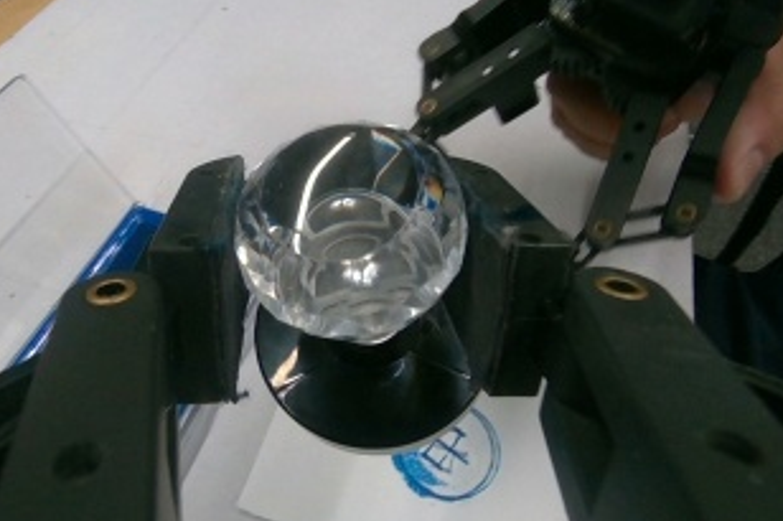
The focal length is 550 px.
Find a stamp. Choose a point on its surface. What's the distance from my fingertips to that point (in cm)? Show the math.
Where the fingertips would meet: pixel (335, 215), depth ≈ 10.8 cm
Stamp: pixel (451, 471), depth ≈ 21.0 cm
Ahead = object depth − fingertip depth = 21.0 − 10.8 = 10.2 cm
Right of the fingertips ≈ 4.9 cm
Down from the fingertips ≈ 9.3 cm
Total distance = √(ahead² + right² + down²) = √(10.2² + 4.9² + 9.3²) = 14.6 cm
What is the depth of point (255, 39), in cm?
41.3
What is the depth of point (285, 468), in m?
0.22
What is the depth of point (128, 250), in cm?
27.7
